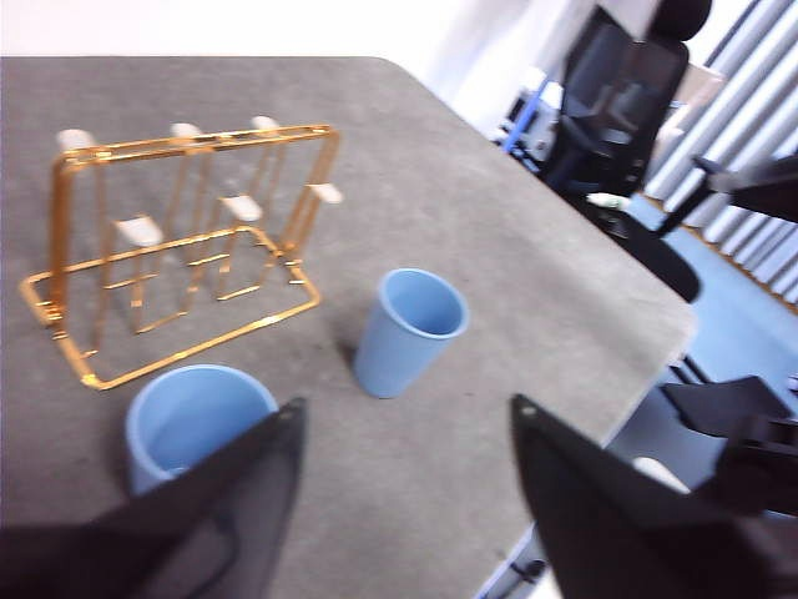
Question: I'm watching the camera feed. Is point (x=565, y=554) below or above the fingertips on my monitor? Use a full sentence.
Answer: Point (x=565, y=554) appears below the fingertips in the 2D image.

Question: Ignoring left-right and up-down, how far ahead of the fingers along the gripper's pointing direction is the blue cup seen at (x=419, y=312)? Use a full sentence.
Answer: The fingertips would draw even with the blue cup seen at (x=419, y=312) after a forward move of 37.7 centimeters.

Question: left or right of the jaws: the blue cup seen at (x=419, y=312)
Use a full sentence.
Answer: Horizontally, the blue cup seen at (x=419, y=312) is offset from the gripper to the right.

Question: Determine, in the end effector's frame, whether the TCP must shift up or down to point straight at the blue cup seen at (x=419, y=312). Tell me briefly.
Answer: The gripper should go down.

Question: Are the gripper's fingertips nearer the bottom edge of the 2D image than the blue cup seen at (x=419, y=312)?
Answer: Yes.

